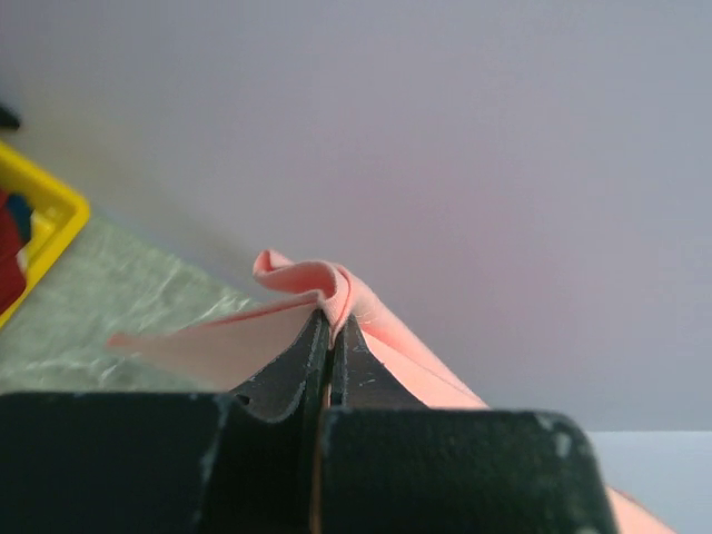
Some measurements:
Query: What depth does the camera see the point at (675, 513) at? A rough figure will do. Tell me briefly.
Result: Depth: 70 cm.
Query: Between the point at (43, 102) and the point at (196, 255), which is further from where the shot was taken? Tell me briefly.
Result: The point at (196, 255).
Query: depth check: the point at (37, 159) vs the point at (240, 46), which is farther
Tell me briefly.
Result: Probably the point at (37, 159).
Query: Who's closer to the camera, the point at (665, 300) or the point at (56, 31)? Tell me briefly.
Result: The point at (56, 31).
